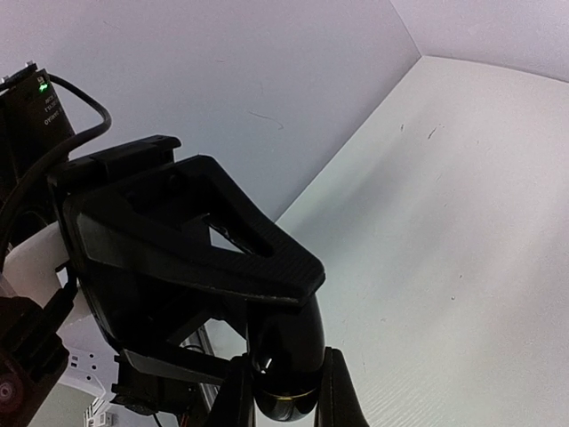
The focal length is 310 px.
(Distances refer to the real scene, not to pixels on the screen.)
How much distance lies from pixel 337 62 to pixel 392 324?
1.438 ft

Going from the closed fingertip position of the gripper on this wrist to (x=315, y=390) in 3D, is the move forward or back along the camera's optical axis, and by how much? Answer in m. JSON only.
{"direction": "back", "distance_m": 0.022}

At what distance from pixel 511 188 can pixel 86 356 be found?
0.60m

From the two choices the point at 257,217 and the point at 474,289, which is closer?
the point at 257,217

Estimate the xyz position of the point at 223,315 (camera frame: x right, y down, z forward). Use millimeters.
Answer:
(-28, 51, 148)

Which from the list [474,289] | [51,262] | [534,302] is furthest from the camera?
[474,289]

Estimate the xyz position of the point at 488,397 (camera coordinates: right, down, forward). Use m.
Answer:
(0.202, 0.176, 0.209)

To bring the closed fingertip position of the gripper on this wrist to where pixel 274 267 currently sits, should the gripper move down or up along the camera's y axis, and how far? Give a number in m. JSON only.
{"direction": "up", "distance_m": 0.037}

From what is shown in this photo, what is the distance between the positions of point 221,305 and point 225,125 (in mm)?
380

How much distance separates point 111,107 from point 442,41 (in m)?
0.60

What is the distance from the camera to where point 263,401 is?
0.07 metres

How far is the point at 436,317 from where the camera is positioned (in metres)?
0.29

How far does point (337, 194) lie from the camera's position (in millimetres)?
501

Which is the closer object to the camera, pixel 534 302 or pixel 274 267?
pixel 274 267

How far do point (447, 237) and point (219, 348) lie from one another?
0.40 meters

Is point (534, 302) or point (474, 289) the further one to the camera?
point (474, 289)

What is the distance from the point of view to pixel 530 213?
10.52 inches

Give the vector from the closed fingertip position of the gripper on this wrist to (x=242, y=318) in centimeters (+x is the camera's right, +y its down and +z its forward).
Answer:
(-1.7, -0.2, 4.7)

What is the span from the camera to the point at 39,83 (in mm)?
118

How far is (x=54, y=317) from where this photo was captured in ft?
0.33

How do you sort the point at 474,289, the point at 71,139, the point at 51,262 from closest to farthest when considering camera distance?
the point at 51,262, the point at 71,139, the point at 474,289

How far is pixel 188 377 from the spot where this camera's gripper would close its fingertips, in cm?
4.6

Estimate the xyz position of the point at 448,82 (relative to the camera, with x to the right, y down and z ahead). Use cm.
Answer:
(30.3, -23.5, 45.2)

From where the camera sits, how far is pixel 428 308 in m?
0.31

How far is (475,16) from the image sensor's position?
35.8 cm

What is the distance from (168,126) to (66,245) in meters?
0.37

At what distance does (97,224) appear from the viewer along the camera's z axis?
0.09 meters
